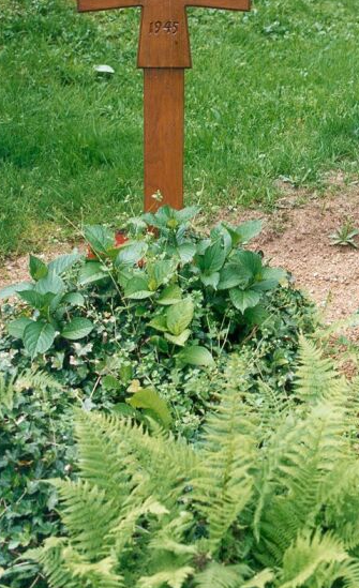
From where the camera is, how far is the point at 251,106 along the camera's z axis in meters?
6.03

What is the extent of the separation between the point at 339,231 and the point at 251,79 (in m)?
2.15

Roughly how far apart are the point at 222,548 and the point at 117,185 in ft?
9.48

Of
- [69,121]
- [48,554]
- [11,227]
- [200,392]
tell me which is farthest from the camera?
[69,121]

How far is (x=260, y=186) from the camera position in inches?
197

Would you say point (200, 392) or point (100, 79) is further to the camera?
point (100, 79)

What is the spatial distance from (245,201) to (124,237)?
112cm

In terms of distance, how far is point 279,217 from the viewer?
4.80m

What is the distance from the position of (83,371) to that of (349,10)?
5619mm

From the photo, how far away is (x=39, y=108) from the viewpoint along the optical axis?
19.3ft

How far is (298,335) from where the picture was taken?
3.51 meters

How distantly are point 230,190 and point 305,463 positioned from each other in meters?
2.71

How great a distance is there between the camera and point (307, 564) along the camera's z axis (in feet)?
7.49

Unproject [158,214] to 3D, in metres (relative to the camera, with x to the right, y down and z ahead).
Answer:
(-0.08, -0.30, 3.81)

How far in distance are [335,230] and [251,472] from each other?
229 centimetres

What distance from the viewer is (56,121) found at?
18.9ft

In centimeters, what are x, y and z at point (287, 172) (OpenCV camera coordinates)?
(55, -62, 517)

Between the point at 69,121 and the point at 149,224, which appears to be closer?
the point at 149,224

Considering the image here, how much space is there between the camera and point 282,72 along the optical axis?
21.8 ft

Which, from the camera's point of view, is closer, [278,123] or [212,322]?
[212,322]

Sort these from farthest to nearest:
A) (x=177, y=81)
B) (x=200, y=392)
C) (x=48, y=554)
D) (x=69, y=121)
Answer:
(x=69, y=121), (x=177, y=81), (x=200, y=392), (x=48, y=554)

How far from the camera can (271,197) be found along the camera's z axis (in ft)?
16.2

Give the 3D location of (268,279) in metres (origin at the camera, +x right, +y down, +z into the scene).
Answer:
(0.32, -0.05, 3.61)
